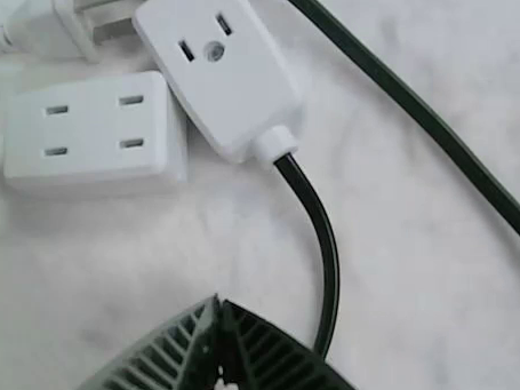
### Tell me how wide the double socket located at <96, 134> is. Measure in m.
0.03 m

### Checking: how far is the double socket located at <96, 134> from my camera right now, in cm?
14 cm

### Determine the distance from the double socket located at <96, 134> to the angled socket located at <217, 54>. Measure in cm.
4 cm

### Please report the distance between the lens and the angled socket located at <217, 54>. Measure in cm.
14 cm

